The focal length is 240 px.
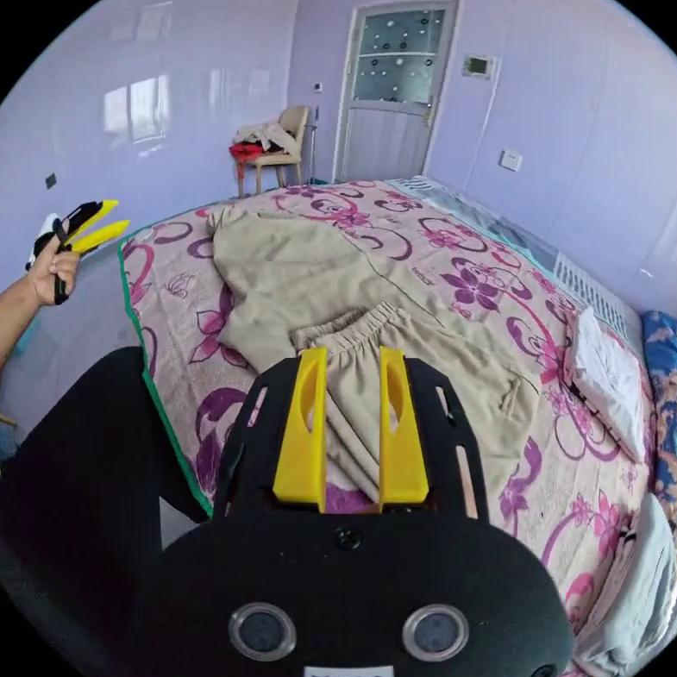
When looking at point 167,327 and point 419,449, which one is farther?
point 167,327

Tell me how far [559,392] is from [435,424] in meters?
0.47

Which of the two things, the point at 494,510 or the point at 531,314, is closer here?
the point at 494,510

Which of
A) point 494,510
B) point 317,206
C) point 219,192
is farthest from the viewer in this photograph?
point 219,192

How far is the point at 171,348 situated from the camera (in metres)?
0.32

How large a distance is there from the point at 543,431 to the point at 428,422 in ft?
1.26

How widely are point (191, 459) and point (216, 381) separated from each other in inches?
4.08

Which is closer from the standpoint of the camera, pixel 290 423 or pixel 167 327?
pixel 290 423

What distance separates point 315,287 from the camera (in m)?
0.40

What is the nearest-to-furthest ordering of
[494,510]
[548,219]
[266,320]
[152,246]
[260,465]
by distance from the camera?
[260,465]
[494,510]
[266,320]
[152,246]
[548,219]

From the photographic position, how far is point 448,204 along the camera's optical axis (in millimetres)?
1022

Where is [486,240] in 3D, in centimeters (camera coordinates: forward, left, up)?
(77.2, -55.1, 37.9)

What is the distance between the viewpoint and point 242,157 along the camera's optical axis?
178.4cm

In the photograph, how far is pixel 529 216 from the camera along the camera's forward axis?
1010mm

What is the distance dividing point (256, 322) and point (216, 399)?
116mm

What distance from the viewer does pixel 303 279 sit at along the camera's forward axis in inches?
15.75

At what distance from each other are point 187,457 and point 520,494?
435 millimetres

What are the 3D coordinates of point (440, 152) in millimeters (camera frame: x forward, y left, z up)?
(1223, -629, 1213)

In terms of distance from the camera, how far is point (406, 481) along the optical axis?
0.06 m

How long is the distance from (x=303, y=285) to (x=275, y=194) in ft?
1.88

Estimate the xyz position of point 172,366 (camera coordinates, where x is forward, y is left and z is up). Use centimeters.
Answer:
(30.5, 24.0, -3.8)

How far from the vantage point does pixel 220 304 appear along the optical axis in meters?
0.37

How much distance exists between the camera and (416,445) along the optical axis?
0.07m
